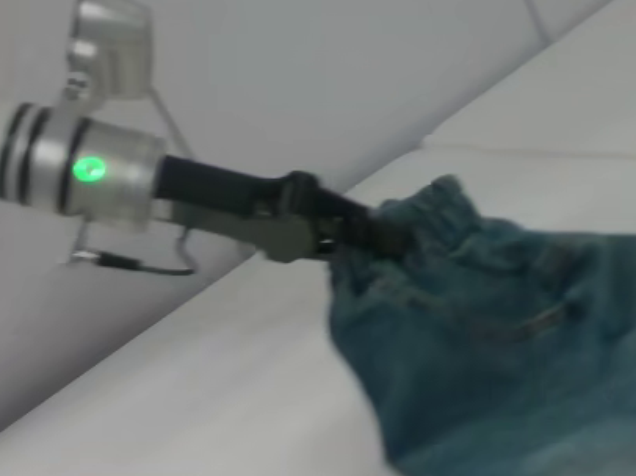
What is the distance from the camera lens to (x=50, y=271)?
2.603 ft

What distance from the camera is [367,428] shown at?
512 mm

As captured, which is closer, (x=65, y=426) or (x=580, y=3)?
(x=65, y=426)

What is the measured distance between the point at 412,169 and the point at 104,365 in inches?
12.57

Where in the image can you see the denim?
(563,382)

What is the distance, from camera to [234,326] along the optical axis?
2.419 ft

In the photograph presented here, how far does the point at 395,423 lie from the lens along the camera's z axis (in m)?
0.456

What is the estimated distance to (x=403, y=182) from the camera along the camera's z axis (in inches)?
32.79

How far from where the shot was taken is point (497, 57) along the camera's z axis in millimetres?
941

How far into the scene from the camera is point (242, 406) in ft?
2.003

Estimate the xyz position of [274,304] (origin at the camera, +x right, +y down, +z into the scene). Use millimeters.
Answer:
(-33, 52, 737)

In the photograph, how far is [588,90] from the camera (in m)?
0.803

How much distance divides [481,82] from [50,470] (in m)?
0.542

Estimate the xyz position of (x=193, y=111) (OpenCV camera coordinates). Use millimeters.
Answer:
(-108, -110, 817)

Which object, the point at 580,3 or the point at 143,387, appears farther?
the point at 580,3

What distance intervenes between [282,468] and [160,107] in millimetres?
388

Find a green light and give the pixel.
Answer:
[79,166]

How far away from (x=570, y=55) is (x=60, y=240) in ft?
1.648
